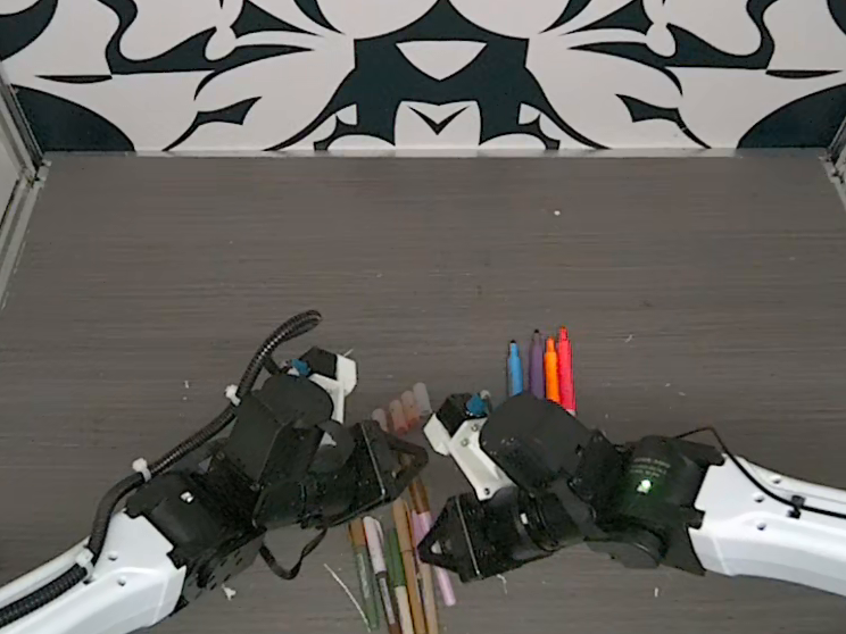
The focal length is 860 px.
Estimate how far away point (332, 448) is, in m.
0.714
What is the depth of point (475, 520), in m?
0.682
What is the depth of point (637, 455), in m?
0.615
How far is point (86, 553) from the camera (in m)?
0.533
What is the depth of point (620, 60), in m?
1.164
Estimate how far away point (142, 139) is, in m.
1.258
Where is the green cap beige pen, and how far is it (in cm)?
(391, 549), 86.4 cm
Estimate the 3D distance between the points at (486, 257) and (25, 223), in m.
0.641
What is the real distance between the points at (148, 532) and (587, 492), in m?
0.300
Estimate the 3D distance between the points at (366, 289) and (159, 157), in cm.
40.1
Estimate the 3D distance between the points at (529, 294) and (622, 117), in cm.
32.0
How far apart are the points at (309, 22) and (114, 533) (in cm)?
73.4
